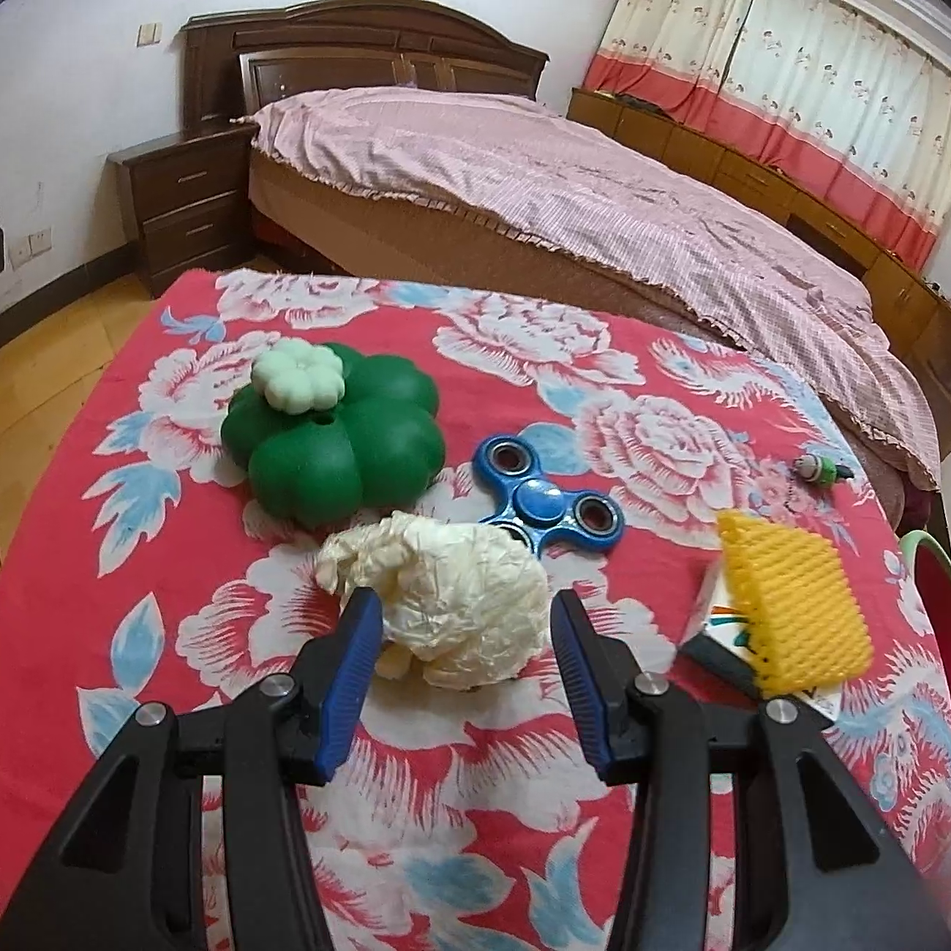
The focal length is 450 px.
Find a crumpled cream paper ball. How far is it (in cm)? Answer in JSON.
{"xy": [454, 592], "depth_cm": 12.4}
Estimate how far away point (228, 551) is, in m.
0.153
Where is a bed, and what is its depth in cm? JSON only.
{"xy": [549, 190], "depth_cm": 73.5}
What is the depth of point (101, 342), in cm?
95.6
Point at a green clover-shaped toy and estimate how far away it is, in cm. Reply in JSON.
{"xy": [329, 438], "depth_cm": 15.9}
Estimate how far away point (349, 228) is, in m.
0.929
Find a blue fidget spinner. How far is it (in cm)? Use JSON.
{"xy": [546, 501], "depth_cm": 18.2}
